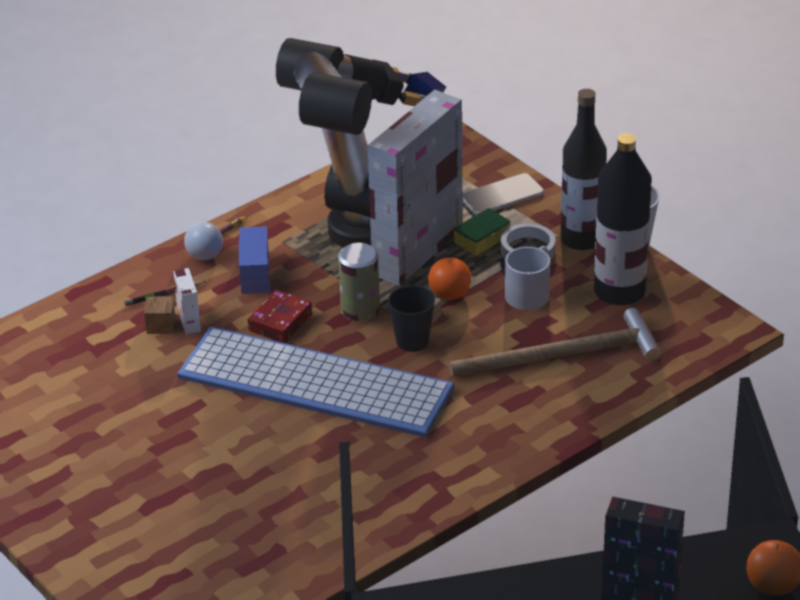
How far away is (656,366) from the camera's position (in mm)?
3781

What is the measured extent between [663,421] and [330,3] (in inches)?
71.42

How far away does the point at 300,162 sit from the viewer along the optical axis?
5.45 m

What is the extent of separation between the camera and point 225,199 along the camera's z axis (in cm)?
534.3

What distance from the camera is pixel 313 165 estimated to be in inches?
214.31

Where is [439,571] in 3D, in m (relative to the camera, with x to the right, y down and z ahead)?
(0.075, 0.514, 4.379)

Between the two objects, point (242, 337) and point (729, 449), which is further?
point (729, 449)

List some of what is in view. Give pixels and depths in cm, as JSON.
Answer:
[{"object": "phone", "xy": [502, 193], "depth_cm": 415.5}, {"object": "mug", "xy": [527, 277], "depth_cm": 386.2}]

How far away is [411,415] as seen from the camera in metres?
3.68

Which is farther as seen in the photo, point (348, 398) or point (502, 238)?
point (502, 238)

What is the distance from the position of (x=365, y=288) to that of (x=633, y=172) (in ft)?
1.58

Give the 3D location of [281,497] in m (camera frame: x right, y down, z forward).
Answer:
(-0.182, 0.304, 3.555)

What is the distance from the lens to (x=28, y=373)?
12.475 ft

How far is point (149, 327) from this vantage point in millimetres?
3867

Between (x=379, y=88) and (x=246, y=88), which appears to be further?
(x=246, y=88)

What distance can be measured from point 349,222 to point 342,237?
30mm

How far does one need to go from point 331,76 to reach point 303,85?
0.05m

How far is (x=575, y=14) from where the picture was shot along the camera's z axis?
234.30 inches
